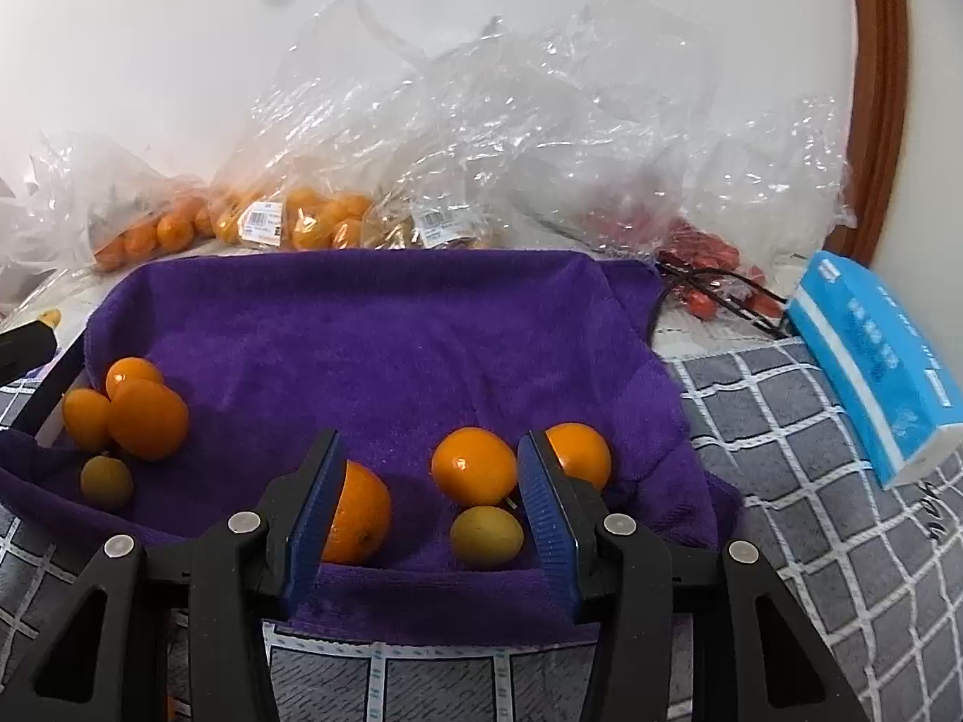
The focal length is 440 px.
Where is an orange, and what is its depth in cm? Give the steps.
Position in the image: (472, 461)
Edge pixels: (442, 441), (507, 495)
Apparent size = sqrt((507 - 442)^2 + (495 - 441)^2) = 85 px
True size: about 3.2 cm
Depth = focal length * true size / apparent size = 440 * 3.2 / 85 = 16.6 cm
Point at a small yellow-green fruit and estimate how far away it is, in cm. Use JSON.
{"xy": [488, 535], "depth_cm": 13.5}
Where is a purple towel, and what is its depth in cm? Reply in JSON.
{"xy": [386, 347], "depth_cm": 24.7}
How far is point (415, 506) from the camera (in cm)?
16.6
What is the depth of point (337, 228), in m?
0.341
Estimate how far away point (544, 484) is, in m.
0.092
